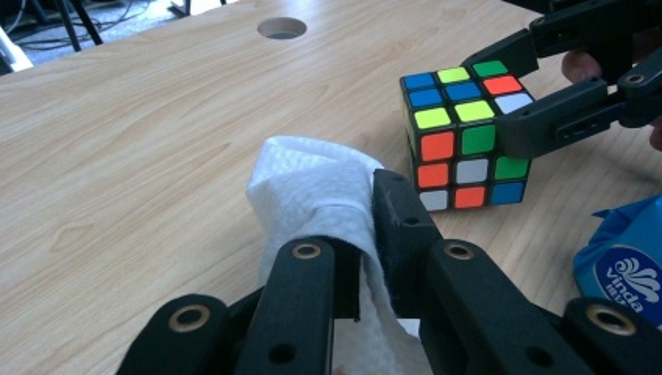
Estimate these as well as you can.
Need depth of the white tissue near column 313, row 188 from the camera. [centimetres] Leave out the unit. 9.9
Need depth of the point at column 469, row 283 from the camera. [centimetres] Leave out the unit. 6.0
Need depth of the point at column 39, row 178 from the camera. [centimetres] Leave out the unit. 20.4
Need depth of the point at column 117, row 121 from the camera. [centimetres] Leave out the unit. 24.0
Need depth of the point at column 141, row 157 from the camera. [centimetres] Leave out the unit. 21.9
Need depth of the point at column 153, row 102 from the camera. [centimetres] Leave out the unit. 25.6
